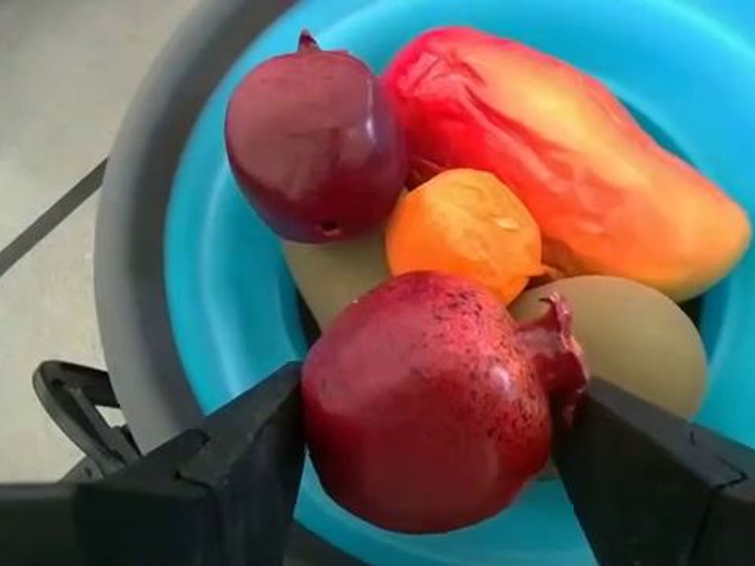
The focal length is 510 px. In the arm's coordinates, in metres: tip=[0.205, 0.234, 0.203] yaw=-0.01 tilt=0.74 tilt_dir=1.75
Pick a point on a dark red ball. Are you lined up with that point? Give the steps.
Dark red ball: at (429, 401)
Spot straight below the gripper: (423, 377)
Error right in the image ≈ 0.002 m
Error up in the image ≈ -0.009 m
Image right, in the arm's axes = (cos(yaw), sin(yaw)) = (cos(-0.01), sin(-0.01)) = (1.000, -0.010)
Image up, in the arm's axes = (-sin(yaw), cos(yaw)) = (0.010, 1.000)
Move = error right × image right + error up × image up = 0.002 × (1.000, -0.010) + (-0.009) × (0.010, 1.000) = (0.002, -0.009) m
Goal = tip + move = (0.205, 0.234) + (0.002, -0.009) = (0.207, 0.225) m
Length of the move = √(0.002² + (-0.009)²) = 0.009 m
Lined up (within 0.02 m)? 0.009 < 0.02, so yes
